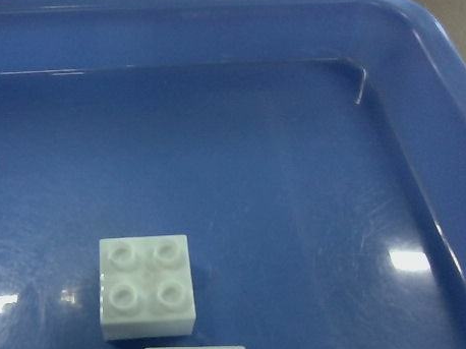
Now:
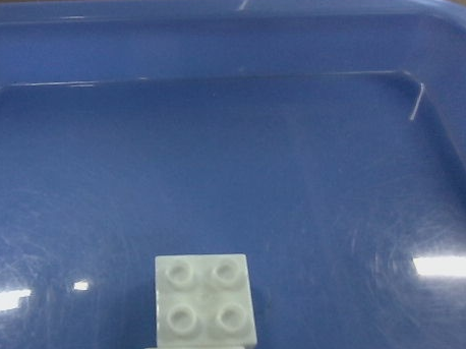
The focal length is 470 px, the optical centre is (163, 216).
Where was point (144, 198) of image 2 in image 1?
[95, 182]
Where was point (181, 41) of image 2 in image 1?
[131, 30]
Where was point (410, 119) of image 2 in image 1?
[356, 104]
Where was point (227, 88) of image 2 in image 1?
[178, 76]
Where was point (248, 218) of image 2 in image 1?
[195, 199]
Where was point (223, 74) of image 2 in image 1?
[174, 63]
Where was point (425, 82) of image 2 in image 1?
[367, 68]
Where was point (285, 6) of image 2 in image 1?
out of view
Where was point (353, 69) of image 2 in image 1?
[300, 57]
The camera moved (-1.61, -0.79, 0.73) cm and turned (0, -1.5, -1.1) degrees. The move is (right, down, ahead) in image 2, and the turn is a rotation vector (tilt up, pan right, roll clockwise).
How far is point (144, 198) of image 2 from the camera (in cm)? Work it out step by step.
In image 1: (95, 182)
Lens distortion: small
Corrected for the turn = (95, 182) rotated by (0, 1.5, 1.1) degrees = (108, 181)
Disparity in x = 108 - 144 = -36 px
Pixels from centre = 108 - 163 = -55 px
Depth = (focal length * move right - pixels from centre * move ahead) / disparity = (470 * (-1.61) - (-55) * 0.73) / (-36) = (-756.7 - (-40.15)) / (-36) = -716.55 / (-36) = 19.9 cm
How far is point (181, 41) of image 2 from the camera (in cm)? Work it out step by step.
In image 1: (131, 30)
Lens distortion: small
Corrected for the turn = (131, 30) rotated by (0, 1.5, 1.1) degrees = (147, 30)
Disparity in x = 147 - 181 = -34 px
Pixels from centre = 147 - 163 = -16 px
Depth = (focal length * move right - pixels from centre * move ahead) / disparity = (470 * (-1.61) - (-16) * 0.73) / (-34) = (-756.7 - (-11.68)) / (-34) = -745.02 / (-34) = 21.9 cm
